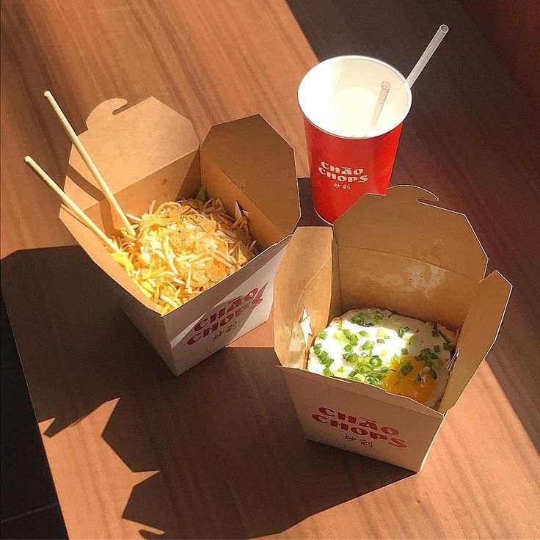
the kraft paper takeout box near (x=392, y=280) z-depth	76cm
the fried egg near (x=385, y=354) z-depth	74cm
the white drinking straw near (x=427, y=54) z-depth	75cm
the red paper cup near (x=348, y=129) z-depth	81cm
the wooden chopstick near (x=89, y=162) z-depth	75cm
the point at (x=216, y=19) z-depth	99cm
